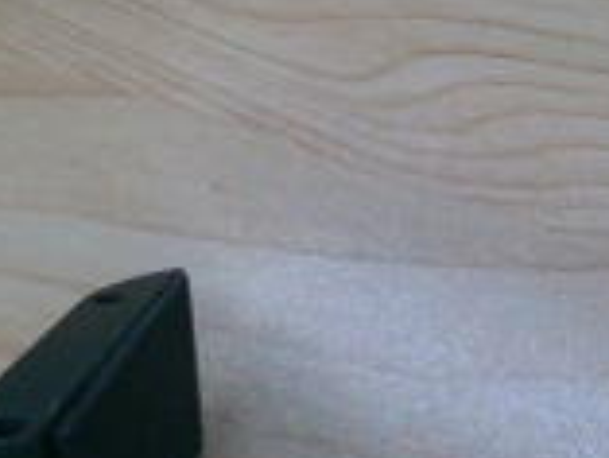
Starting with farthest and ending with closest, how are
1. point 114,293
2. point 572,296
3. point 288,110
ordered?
point 288,110 → point 572,296 → point 114,293

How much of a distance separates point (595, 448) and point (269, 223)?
0.053 meters

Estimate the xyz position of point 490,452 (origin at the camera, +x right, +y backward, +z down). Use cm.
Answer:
(2.2, -9.8, 2.7)

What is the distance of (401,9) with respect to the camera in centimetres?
13.9

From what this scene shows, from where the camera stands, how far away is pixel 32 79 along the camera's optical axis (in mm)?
139

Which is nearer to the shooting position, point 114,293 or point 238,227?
point 114,293

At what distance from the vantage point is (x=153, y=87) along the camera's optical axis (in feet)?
0.445

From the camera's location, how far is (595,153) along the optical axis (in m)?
0.120

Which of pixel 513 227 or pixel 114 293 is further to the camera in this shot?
pixel 513 227

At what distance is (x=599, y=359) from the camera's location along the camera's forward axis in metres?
0.103

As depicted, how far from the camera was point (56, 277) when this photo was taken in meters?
0.119

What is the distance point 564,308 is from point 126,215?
0.203 ft

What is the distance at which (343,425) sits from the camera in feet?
0.337

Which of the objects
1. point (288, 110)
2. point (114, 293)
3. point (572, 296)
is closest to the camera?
point (114, 293)

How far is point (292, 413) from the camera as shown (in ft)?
0.342

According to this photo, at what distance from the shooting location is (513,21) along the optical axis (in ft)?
0.443

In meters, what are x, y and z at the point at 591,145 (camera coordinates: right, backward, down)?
(0.042, -0.120, -0.012)

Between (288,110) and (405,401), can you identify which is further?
(288,110)

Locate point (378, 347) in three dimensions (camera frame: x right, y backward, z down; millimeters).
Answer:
(10, -108, 15)

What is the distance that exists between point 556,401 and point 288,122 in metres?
0.057
